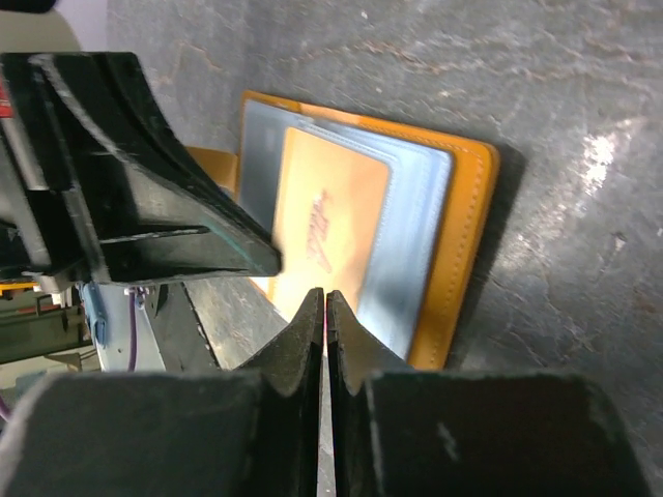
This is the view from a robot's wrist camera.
- camera-to-surface at (65, 67) distance: 6.0 inches.
- the surface at (603, 133) camera range: 3.7 inches.
- depth at the surface at (305, 334): 3.9 inches.
